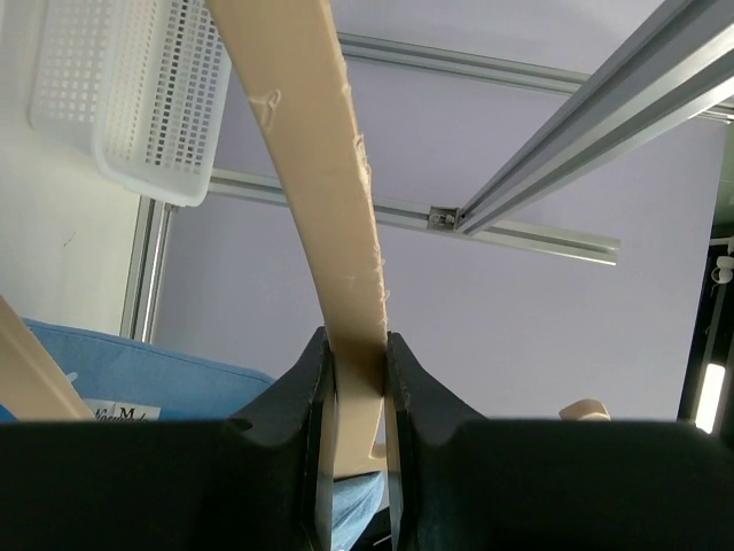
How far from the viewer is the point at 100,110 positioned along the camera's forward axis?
16.68 inches

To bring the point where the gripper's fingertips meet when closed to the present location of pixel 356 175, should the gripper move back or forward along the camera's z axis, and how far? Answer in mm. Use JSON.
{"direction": "back", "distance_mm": 53}

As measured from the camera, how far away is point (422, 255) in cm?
76.5

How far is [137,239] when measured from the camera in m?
0.697

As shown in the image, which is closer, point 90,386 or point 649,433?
point 649,433

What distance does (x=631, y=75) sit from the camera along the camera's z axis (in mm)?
173

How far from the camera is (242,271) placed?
77.8 cm

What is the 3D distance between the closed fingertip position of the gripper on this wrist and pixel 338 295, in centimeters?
3.7

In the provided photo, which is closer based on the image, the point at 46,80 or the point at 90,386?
the point at 90,386

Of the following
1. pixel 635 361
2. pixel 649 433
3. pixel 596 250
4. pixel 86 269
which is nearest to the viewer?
pixel 649 433

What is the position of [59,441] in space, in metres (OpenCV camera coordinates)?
(-0.023, 0.012, 0.033)

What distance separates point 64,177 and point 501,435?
63.1cm

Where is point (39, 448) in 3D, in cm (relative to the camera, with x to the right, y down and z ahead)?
(-2.4, 1.2, 3.2)

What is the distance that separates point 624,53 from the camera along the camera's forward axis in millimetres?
181

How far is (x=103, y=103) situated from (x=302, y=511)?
48.1 centimetres

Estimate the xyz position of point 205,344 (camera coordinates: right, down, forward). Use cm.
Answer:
(-28.6, 11.5, 78.4)

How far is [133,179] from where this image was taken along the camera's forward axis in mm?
495

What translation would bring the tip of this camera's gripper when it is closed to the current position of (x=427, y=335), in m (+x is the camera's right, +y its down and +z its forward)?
(0.102, 0.077, 0.620)

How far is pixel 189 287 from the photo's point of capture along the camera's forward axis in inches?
30.75

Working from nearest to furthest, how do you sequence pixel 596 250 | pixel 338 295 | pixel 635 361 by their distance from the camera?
pixel 338 295, pixel 596 250, pixel 635 361

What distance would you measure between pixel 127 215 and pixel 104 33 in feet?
0.985

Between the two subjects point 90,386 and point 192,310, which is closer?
point 90,386

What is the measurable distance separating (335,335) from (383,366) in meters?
0.020

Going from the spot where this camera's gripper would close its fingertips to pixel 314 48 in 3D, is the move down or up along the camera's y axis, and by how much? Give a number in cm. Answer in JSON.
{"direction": "up", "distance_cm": 6.1}

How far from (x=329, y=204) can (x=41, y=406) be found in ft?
0.356

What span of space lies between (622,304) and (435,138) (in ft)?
1.403

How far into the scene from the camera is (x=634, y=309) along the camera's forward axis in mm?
754
